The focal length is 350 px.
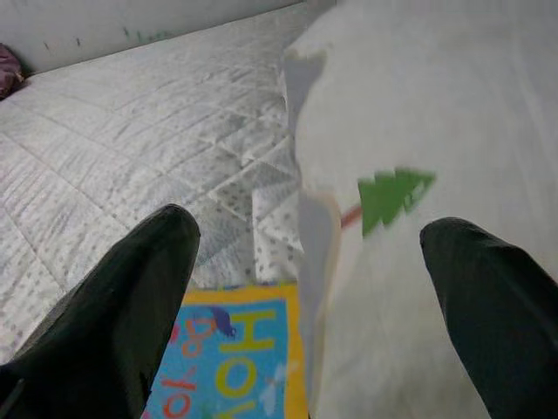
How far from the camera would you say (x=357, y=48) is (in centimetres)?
30.6

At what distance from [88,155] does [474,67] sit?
2.159ft

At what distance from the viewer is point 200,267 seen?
38.1cm

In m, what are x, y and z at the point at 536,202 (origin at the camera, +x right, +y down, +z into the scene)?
(0.113, -0.002, 0.156)

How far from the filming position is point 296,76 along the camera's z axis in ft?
1.388

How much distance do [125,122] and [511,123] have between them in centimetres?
73.9

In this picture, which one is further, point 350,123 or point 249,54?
point 249,54

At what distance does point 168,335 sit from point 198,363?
231 millimetres

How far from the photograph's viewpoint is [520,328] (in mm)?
65

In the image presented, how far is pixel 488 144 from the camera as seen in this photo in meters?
0.180

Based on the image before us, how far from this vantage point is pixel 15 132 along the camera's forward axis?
881 millimetres

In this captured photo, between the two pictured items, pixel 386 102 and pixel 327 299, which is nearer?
pixel 327 299

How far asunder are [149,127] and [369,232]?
0.613 metres

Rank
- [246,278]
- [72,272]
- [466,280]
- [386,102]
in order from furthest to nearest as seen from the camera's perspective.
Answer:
[72,272] → [246,278] → [386,102] → [466,280]

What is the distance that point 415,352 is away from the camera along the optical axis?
0.535ft

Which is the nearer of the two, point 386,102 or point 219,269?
point 386,102

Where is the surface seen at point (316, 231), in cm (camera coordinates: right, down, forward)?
(2.6, 1.8, 25.2)

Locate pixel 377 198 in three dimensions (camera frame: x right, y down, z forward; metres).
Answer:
(0.057, -0.005, 0.206)

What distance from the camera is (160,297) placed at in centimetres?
7.9

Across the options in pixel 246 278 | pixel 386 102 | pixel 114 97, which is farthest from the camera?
pixel 114 97

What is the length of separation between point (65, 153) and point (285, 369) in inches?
25.46

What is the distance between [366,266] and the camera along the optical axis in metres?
0.188

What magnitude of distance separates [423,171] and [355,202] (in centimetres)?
4.3
